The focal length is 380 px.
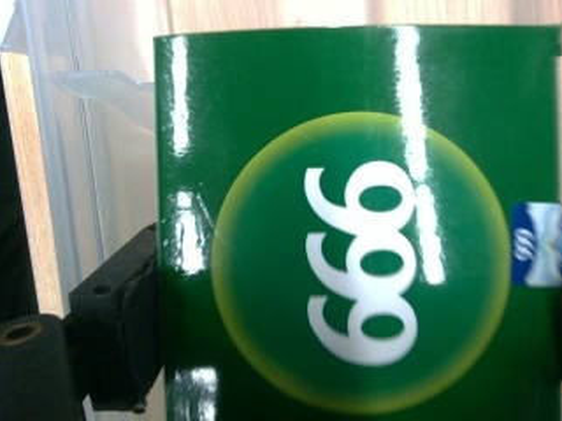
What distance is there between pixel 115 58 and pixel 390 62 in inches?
6.17

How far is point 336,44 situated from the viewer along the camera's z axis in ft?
0.207

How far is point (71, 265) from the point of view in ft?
0.584

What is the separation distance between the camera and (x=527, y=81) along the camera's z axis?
0.205ft

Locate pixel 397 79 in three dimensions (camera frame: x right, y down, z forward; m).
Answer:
(0.020, -0.022, 0.063)

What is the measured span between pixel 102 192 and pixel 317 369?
0.147 metres

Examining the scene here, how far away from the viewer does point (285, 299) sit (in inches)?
2.68

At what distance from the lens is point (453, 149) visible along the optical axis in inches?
2.51

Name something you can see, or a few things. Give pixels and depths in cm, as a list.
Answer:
- glossy green box (360,228): 6.6 cm

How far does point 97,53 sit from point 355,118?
0.160 m

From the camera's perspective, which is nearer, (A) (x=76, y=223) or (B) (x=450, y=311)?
(B) (x=450, y=311)

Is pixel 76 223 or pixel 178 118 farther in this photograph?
pixel 76 223

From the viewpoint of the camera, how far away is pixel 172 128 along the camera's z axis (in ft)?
0.224

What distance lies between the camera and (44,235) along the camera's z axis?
17.6 centimetres

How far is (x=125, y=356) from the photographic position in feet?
0.225

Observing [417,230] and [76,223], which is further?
[76,223]

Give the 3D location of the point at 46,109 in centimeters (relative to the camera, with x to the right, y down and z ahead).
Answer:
(-10.2, -4.4, 17.5)
